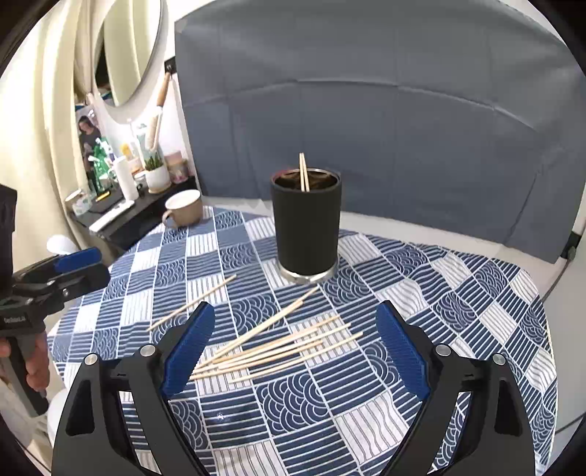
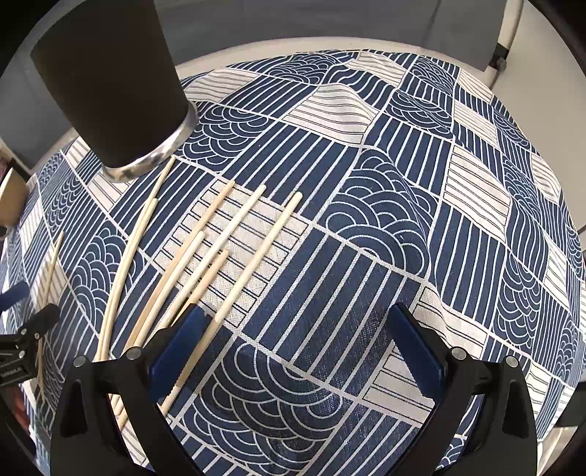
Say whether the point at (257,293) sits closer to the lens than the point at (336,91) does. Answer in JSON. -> {"value": true}
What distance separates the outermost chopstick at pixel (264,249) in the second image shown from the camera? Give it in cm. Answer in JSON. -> {"value_cm": 12.7}
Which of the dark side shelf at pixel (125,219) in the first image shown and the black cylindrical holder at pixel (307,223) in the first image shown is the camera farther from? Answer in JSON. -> {"value": "dark side shelf"}
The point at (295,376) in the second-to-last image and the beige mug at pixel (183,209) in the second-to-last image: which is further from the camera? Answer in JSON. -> {"value": "beige mug at pixel (183,209) in the second-to-last image"}
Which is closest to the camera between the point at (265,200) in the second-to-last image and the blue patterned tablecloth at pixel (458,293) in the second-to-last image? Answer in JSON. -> {"value": "blue patterned tablecloth at pixel (458,293) in the second-to-last image"}
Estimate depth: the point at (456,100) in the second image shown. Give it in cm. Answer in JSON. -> {"value_cm": 20.0}
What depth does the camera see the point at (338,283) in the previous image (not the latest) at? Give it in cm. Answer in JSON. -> {"value_cm": 36.8}
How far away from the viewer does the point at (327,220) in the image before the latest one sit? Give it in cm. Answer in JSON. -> {"value_cm": 31.8}
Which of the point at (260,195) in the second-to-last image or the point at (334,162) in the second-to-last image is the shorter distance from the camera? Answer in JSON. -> {"value": "point at (334,162) in the second-to-last image"}
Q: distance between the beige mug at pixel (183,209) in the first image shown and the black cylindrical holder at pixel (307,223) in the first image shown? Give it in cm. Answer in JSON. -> {"value_cm": 34.5}
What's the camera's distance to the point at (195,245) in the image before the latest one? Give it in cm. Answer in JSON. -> {"value_cm": 47.9}
